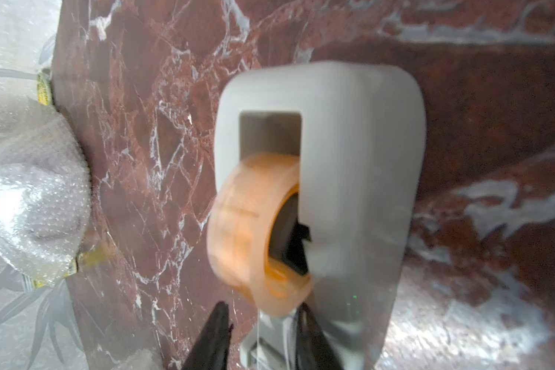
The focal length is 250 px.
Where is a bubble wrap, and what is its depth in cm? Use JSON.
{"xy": [26, 159], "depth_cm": 30.2}
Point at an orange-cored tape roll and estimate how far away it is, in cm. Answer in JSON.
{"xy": [261, 184], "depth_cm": 6.8}
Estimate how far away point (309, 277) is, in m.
0.079
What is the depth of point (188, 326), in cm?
23.2
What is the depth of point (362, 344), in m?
0.086
